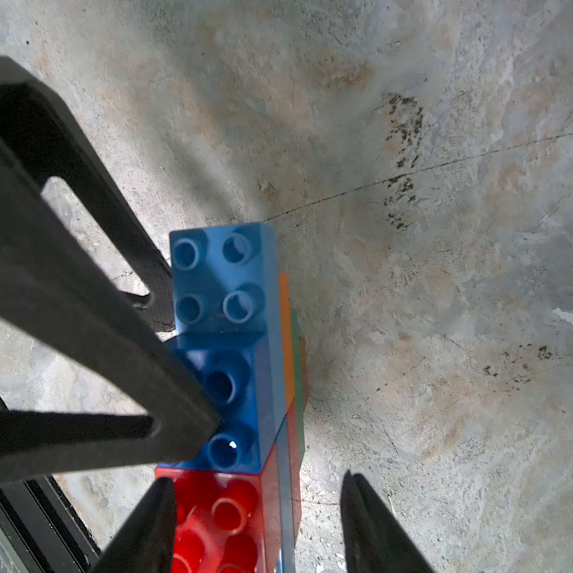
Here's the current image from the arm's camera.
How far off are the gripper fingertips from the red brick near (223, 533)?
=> I'd put it at 0.013 m.
